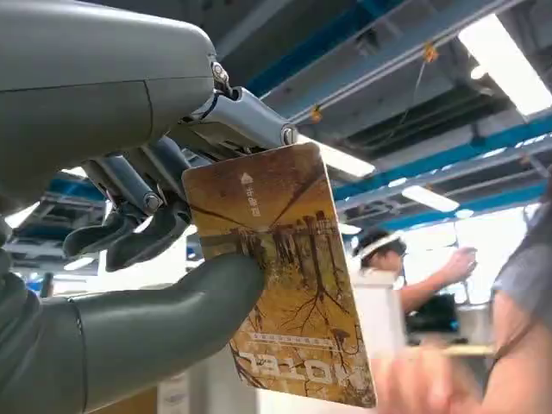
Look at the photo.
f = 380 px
So how far away from us is the point at [431, 34] in this picture?
Answer: approximately 2.45 meters
Is the point at [356, 144] less than 2.8 meters out from the lens? Answer yes or no.
Answer: no
Taking depth into account, what's the distance between the point at [431, 34] and the point at [378, 304]?
Answer: approximately 2.53 meters
Camera distance of the point at [314, 96]?
Answer: approximately 3.00 meters
By how much does the camera's distance to the point at [453, 21] exceed its distance to the point at [392, 322]?
Answer: approximately 1.94 meters
What's the distance from my viewpoint to the point at [266, 84]?
Answer: approximately 2.75 meters
What's the 3D distance the point at [266, 84] to the point at [356, 144]?
Answer: approximately 1.85 meters
What's the spatial distance between the point at [453, 21] and the point at [392, 322]?
Answer: approximately 2.53 meters
